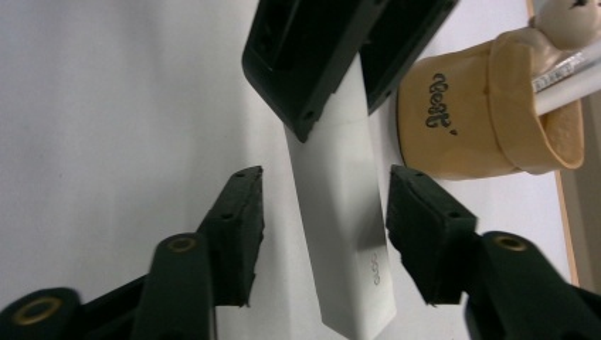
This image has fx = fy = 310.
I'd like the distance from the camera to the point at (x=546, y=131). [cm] 18.1
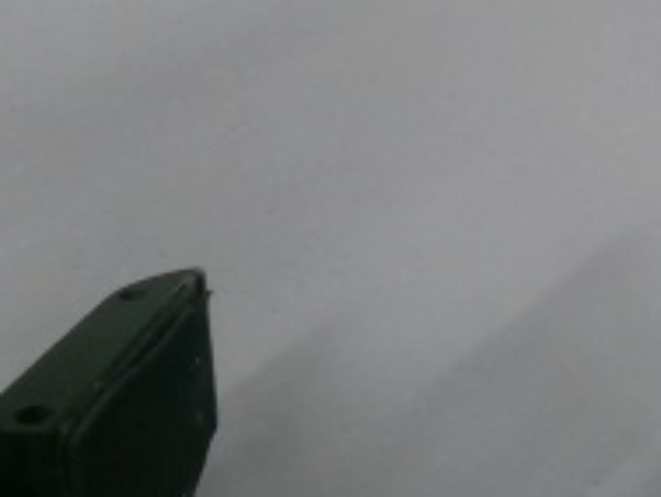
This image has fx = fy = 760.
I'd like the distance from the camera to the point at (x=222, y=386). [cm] 12.4
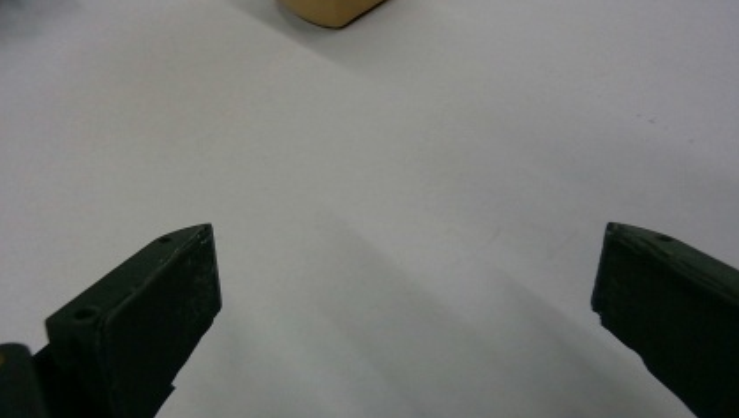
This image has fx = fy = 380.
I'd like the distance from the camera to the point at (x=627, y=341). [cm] 7.8
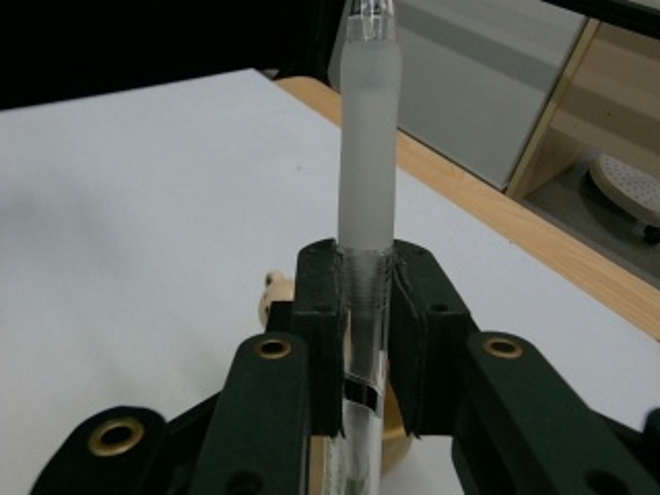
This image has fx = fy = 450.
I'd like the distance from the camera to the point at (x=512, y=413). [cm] 5.5
